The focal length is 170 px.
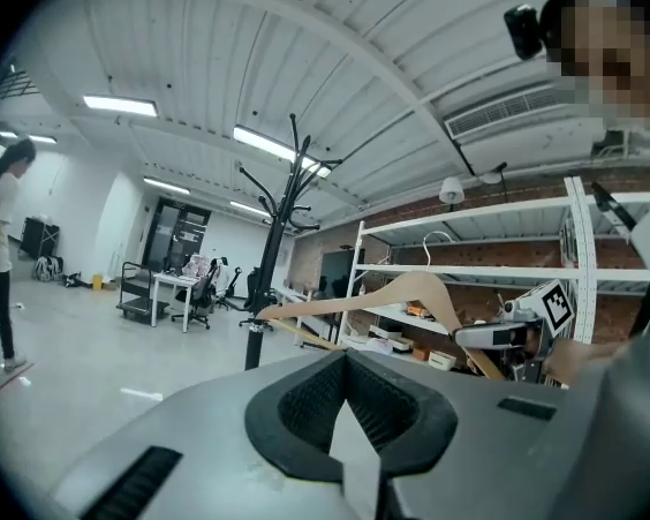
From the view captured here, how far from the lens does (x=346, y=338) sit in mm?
1820

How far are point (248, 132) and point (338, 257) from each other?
6.891 ft

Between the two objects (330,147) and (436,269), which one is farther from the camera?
(330,147)

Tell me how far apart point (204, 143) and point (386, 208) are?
293.7cm

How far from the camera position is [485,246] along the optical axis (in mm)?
1294

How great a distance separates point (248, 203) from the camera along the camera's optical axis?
4148 millimetres

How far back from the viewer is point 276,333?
124.35 inches

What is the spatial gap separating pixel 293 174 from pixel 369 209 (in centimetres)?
254.8

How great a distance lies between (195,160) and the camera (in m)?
2.806

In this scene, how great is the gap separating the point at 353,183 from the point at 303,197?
136.8cm

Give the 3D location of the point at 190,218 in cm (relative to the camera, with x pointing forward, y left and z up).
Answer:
(472.4, 421.7, 132.0)

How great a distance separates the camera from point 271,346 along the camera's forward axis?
2.539 meters

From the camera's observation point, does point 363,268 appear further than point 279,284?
No

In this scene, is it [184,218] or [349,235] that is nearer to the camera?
[349,235]

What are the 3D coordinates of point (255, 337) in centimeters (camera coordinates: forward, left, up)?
(53.2, 23.6, -25.5)

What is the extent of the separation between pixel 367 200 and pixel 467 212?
93.67 inches

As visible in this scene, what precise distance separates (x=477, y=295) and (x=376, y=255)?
1.530 meters

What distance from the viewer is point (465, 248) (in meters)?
1.481

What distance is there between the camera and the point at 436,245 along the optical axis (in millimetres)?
1771

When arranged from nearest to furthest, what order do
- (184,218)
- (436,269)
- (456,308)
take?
(436,269) → (456,308) → (184,218)

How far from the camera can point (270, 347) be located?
248.9cm

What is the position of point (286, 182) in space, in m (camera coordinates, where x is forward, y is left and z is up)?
(3.274, 0.775, 1.527)

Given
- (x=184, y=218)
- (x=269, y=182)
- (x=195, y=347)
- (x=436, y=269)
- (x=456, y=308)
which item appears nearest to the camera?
(x=436, y=269)
